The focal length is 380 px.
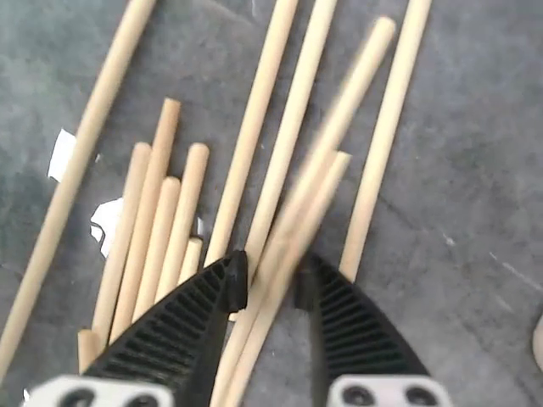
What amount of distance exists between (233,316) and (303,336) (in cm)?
2.4

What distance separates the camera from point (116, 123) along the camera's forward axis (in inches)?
4.46

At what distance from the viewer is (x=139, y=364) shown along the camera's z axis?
0.272 feet

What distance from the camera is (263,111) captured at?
0.111 meters

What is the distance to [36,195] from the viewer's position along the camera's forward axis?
119 millimetres

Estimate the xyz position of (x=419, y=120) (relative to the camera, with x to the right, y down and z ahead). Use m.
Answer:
(0.040, -0.024, 0.111)

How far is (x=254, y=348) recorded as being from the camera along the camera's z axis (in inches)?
5.04

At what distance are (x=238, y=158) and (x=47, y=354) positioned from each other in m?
0.096

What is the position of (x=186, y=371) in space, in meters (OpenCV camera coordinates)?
(-0.020, 0.036, 0.081)

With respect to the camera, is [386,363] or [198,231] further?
[198,231]

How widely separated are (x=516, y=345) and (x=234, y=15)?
0.135m

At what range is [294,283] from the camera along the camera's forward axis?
0.125 m

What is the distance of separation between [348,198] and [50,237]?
0.094 m

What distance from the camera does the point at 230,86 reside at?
110 millimetres

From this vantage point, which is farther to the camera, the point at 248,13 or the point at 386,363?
the point at 248,13

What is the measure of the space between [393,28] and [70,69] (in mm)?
92

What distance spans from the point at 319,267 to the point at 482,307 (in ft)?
0.180

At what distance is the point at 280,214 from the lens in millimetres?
120

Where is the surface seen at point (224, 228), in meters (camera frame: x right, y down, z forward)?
(-0.017, 0.008, 0.119)

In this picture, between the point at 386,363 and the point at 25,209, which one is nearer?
the point at 386,363

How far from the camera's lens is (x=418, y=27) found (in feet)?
0.344
